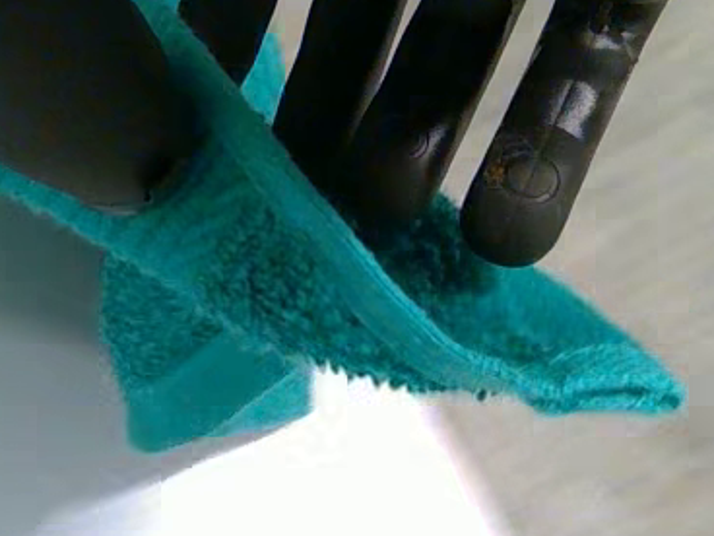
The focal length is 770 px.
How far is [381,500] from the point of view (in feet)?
1.50

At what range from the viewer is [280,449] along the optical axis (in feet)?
1.27

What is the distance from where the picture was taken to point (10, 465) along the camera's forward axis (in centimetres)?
24.1

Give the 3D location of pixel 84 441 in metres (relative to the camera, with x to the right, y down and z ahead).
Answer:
(-0.100, 0.064, 0.274)

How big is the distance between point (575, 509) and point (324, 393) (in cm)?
23.3

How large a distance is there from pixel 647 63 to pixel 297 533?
0.39 metres

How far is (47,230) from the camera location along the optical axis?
0.32m

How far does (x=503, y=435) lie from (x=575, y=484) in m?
0.06

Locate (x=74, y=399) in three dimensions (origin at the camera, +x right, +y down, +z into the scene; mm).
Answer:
(-106, 49, 280)

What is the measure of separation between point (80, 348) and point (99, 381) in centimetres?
1.5

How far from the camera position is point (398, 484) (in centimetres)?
49.1

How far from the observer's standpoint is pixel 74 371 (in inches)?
11.31

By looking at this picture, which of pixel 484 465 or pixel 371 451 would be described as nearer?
pixel 371 451

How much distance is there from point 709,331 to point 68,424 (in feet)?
1.42

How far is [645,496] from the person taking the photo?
56.2 cm

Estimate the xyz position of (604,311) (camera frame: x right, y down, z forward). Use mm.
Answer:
(172, 30, 558)

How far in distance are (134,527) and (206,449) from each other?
0.06 metres

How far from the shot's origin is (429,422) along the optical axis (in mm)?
601

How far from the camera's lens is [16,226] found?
0.986 ft
